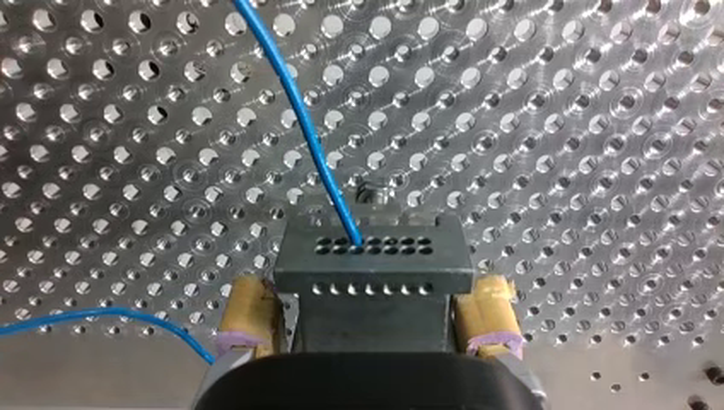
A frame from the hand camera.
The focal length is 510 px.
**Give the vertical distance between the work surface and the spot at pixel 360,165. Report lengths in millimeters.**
0

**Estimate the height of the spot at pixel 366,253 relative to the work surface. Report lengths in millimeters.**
122

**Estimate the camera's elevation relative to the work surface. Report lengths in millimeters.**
226

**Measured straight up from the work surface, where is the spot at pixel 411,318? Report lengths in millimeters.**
130

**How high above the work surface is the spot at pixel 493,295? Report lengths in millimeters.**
124

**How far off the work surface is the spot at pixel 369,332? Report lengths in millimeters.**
130

